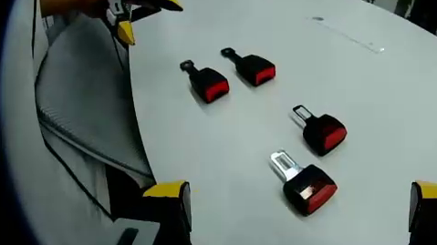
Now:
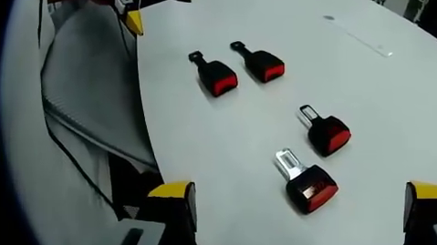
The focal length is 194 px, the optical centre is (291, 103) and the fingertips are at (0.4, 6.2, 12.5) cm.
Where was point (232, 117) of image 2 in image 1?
[225, 123]
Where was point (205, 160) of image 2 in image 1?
[201, 166]
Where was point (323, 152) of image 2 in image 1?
[319, 151]
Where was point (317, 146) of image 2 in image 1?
[313, 145]
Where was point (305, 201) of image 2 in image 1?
[303, 202]
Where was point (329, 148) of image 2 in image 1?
[325, 147]
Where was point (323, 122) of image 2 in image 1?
[317, 121]
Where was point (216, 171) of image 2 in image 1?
[212, 176]
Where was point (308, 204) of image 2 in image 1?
[306, 205]
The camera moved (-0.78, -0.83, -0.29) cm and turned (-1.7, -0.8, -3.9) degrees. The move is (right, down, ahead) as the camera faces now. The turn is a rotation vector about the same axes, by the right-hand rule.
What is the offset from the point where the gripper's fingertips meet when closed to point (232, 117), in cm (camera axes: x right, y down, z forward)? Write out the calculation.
Match in image 1: (225, 123)
Lens distortion: small
Without the rotation = (225, 123) rotated by (1.7, 0.8, 3.9) degrees = (227, 113)
Shift in x = 227 - 232 = -5 px, too small to triangulate
Estimated depth ~ 30.4 cm
Right of the camera ~ -9.6 cm
Down from the camera ~ 2.3 cm
Offset = (right, down, depth) - fingertips = (-9.6, 2.3, 30.4) - (0.4, 6.2, 12.5) = (-10.0, -3.9, 17.9) cm
Between the fingers? no
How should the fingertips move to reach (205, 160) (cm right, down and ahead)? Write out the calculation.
Match in image 1: (201, 166)
Lens distortion: too large to triangulate
Estimated depth ~ 24.3 cm
Right of the camera ~ -11.9 cm
Down from the camera ~ 7.9 cm
Offset = (right, down, depth) - fingertips = (-11.9, 7.9, 24.3) - (0.4, 6.2, 12.5) = (-12.3, 1.7, 11.8) cm
Between the fingers? no
